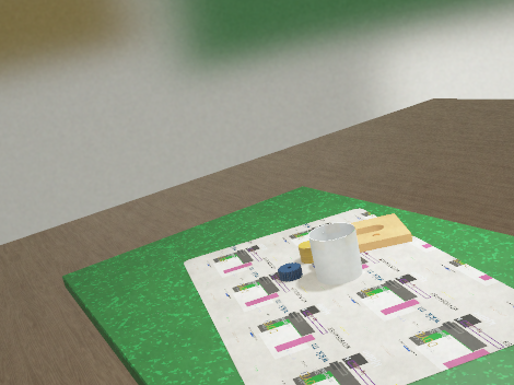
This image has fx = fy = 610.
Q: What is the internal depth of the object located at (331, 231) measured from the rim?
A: 7.3 cm
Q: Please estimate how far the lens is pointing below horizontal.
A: 15°
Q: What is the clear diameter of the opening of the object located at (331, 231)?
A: 7.3 cm
